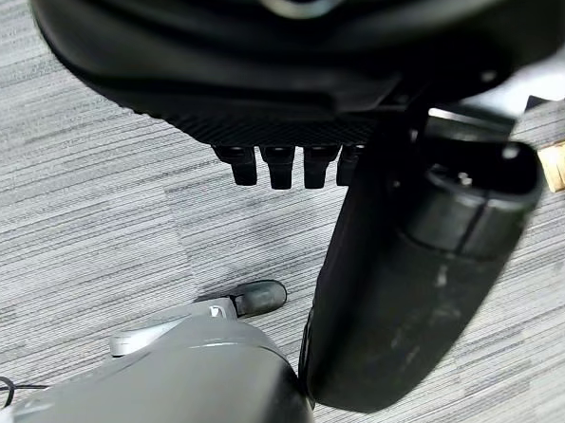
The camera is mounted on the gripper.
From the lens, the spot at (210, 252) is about 60.3 centimeters away.
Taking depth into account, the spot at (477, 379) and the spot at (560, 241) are 37.9 centimeters apart.
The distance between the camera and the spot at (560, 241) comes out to 64.4 centimeters.
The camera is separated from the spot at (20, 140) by 60.9 centimeters.
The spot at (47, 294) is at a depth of 58.3 centimeters.
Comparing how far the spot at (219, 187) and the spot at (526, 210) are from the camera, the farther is the spot at (219, 187).
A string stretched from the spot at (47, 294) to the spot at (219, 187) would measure 39.7 centimeters.
